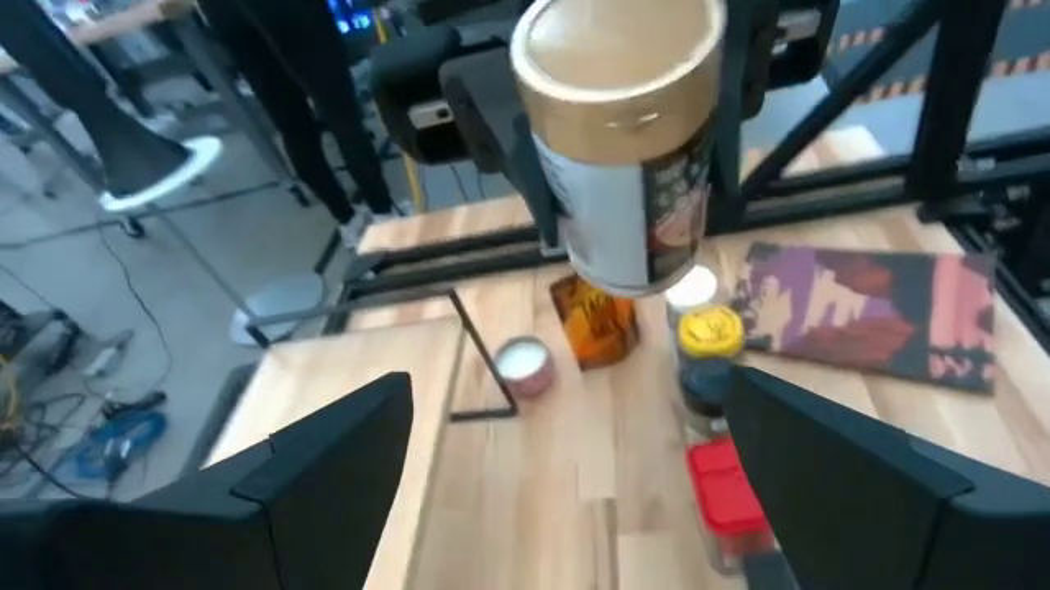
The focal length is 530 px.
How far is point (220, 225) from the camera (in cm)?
286.9
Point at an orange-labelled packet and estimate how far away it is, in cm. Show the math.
Position in the image: (599, 325)
Edges: (563, 329), (632, 305)
Size in pixels = √((632 − 563)² + (329 − 305)²) = 73 px
True size ≈ 7.5 cm
Distance = focal length × true size / size in pixels = 530 × 7.5 / 73 = 54.5 cm
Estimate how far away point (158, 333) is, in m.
2.260
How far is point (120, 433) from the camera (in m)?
1.808
